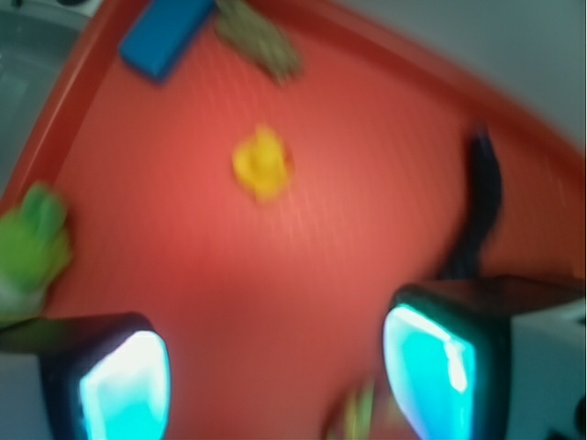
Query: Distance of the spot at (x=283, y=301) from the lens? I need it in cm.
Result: 17.7 centimetres
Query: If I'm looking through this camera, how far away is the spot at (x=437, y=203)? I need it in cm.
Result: 18.6 centimetres
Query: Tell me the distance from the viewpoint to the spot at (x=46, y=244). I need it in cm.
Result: 14.6 centimetres
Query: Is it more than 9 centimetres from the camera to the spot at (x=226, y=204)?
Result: yes
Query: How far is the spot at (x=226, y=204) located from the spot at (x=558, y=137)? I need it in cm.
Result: 22.5 centimetres
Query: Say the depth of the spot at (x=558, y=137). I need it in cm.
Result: 18.5 centimetres
